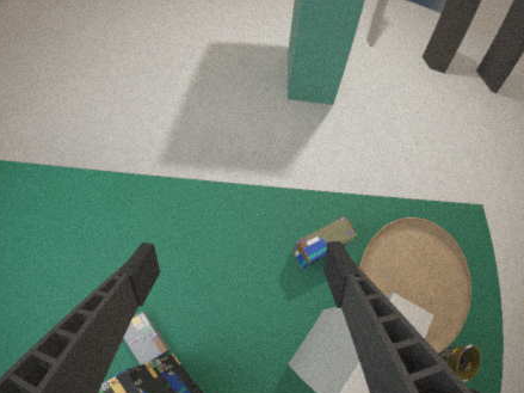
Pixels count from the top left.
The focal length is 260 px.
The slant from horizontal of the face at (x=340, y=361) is 90 degrees.
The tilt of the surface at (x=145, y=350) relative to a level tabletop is 0 degrees.
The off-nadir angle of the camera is 28 degrees.
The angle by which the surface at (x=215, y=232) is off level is 0 degrees.
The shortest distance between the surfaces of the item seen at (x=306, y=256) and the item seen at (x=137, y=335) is 19 centimetres.
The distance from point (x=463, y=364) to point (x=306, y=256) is 30 centimetres.
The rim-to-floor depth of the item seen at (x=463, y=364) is 4 centimetres.
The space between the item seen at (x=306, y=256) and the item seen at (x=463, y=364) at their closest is 22 centimetres.
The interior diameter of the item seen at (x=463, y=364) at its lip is 4 centimetres.
